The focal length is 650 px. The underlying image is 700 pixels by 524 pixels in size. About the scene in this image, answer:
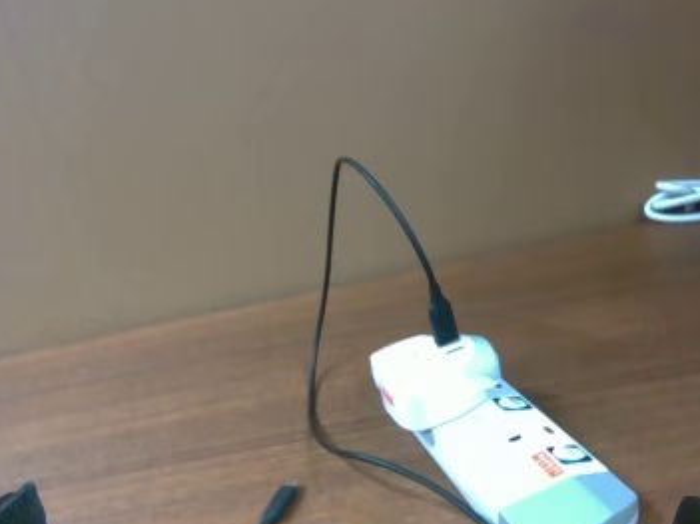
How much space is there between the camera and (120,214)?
0.60 metres

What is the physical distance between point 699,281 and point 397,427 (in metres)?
0.27

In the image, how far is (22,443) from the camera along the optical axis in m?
0.49

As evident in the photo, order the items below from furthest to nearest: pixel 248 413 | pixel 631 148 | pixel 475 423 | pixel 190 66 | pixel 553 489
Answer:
1. pixel 631 148
2. pixel 190 66
3. pixel 248 413
4. pixel 475 423
5. pixel 553 489

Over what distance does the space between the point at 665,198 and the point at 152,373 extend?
500 mm

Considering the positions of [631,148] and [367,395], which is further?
[631,148]

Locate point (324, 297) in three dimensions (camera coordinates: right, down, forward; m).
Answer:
(-0.024, 0.034, 0.609)

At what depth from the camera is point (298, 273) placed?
0.64 metres

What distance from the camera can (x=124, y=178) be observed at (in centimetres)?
59.2

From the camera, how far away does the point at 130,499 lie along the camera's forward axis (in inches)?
15.77

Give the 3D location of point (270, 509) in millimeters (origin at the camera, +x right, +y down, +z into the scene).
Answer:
(-45, 141, 362)

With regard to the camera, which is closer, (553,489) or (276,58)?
(553,489)

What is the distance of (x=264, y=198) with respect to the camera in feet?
2.00

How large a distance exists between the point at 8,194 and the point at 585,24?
53.5 cm

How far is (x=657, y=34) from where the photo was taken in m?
0.57

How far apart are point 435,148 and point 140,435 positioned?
354 mm

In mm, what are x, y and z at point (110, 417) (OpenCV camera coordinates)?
(-186, 121, 498)

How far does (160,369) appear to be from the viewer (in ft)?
1.82

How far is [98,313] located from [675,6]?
60.4 cm

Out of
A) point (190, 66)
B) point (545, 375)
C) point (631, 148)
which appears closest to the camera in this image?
point (545, 375)

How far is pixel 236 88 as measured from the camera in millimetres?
569

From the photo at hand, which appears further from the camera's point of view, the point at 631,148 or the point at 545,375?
the point at 631,148

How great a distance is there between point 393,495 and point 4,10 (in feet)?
1.59
